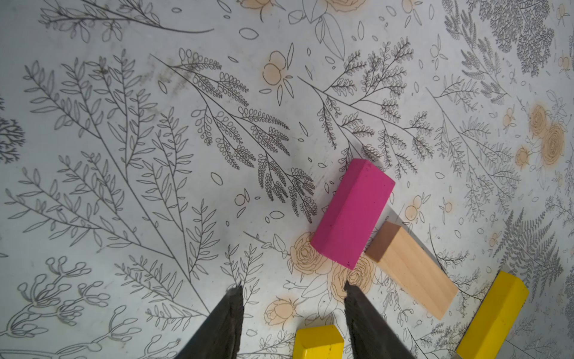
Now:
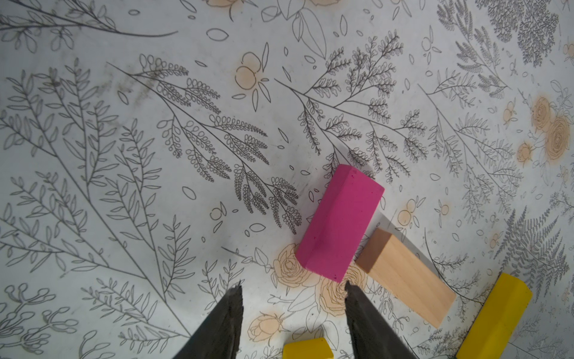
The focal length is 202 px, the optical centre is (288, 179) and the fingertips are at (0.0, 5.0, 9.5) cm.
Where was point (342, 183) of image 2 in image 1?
[355, 176]
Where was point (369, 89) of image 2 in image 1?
[381, 90]
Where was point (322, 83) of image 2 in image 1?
[340, 82]
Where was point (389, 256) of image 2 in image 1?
[397, 247]
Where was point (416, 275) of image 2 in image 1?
[422, 268]
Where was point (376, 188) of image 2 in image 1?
[388, 181]
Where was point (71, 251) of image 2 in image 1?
[107, 228]
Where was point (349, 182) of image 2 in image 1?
[362, 175]
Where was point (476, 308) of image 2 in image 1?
[475, 304]
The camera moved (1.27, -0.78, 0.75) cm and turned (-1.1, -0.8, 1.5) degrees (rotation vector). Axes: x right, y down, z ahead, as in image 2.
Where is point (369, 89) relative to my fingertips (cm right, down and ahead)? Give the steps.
In image 1: (381, 90)
Lens distortion: small
Corrected for the turn = (381, 90) rotated by (1.1, 0.8, -1.5) degrees = (383, 82)
Disparity in x = 383 - 369 = 14 px
Pixels from centre = 383 - 288 = 95 px
Depth = (focal length * move right - pixels from centre * move ahead) / disparity = (202 * 1.27 - 95 * 0.75) / 14 = (256.54 - 71.25) / 14 = 185.29 / 14 = 13.2 cm
Right of the camera: about 5.3 cm
Down from the camera: about -5.6 cm
From the fingertips = (right, down, depth) - fingertips = (5.3, -5.6, 13.2) - (0.0, 5.0, 9.5) = (5.3, -10.6, 3.7) cm
Would the fingertips close on that exact spot? no
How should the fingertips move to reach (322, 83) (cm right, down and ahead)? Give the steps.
In image 1: (340, 82)
Lens distortion: small
Corrected for the turn = (340, 82) rotated by (1.1, 0.8, -1.5) degrees = (341, 75)
Disparity in x = 341 - 322 = 19 px
Pixels from centre = 341 - 288 = 53 px
Depth = (focal length * move right - pixels from centre * move ahead) / disparity = (202 * 1.27 - 53 * 0.75) / 19 = (256.54 - 39.75) / 19 = 216.79 / 19 = 11.4 cm
Right of the camera: about 1.9 cm
Down from the camera: about -5.1 cm
From the fingertips = (right, down, depth) - fingertips = (1.9, -5.1, 11.4) - (0.0, 5.0, 9.5) = (1.9, -10.1, 1.9) cm
Would the fingertips close on that exact spot? no
